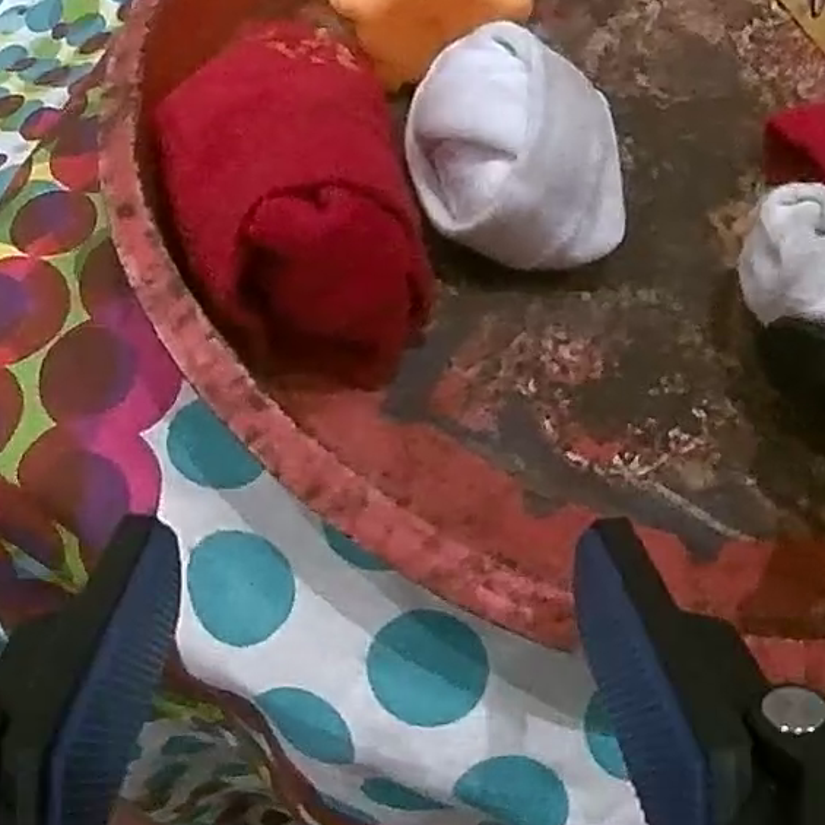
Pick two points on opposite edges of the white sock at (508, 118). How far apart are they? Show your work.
Real size ≈ 6.1 cm
Edges: (499, 22), (524, 267)
Size in the image = sqrt((524 - 499)^2 + (267 - 22)^2) = 246 px
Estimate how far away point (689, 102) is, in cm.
27.4
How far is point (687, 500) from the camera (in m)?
0.193
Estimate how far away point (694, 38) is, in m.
0.295
